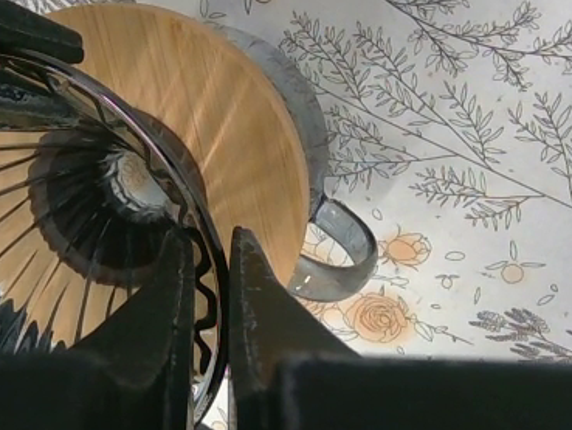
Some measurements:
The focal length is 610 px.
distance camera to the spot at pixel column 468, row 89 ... 26.1 cm
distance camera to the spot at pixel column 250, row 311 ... 9.4 cm
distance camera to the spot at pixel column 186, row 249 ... 12.6 cm
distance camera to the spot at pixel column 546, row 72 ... 25.4 cm
